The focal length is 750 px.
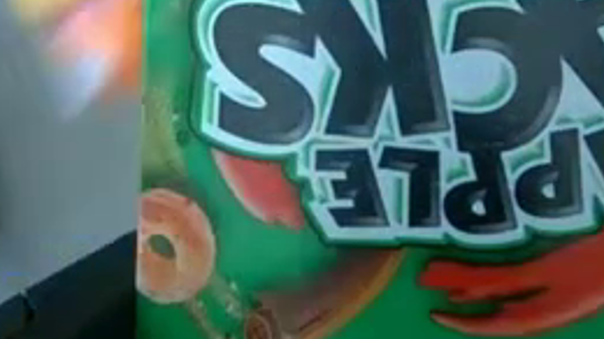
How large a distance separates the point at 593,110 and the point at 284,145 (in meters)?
0.032

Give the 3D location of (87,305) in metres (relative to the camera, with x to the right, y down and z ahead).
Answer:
(-0.020, 0.013, 0.077)

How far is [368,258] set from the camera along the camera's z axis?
0.076 metres

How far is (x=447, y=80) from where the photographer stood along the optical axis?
7.6cm

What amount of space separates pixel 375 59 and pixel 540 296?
0.029 meters

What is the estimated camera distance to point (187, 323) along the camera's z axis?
0.079 meters

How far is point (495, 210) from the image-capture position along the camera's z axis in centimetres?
7.5

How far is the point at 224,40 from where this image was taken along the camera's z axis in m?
0.081

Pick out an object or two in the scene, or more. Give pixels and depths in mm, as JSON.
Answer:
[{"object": "green cereal box", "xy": [491, 119], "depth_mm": 75}]

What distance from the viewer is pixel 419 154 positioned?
0.250ft

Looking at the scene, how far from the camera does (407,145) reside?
0.251ft

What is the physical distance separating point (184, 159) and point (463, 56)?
3.1 centimetres

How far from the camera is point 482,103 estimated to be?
0.247ft

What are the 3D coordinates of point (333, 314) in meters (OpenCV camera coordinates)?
(0.003, 0.014, 0.077)
